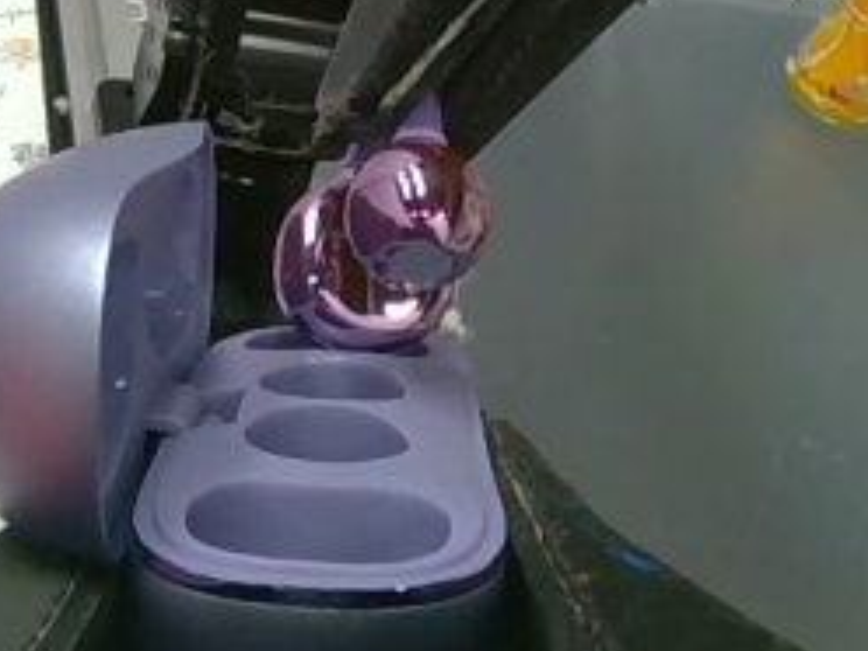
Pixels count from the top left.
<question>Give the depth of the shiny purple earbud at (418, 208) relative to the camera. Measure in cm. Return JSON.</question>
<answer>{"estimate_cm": 11.8}</answer>
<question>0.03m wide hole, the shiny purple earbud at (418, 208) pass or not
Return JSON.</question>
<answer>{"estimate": true}</answer>
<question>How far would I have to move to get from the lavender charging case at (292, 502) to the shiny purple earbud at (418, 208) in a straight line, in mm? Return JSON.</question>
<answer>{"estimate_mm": 30}</answer>
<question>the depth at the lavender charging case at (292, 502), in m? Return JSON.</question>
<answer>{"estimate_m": 0.100}</answer>
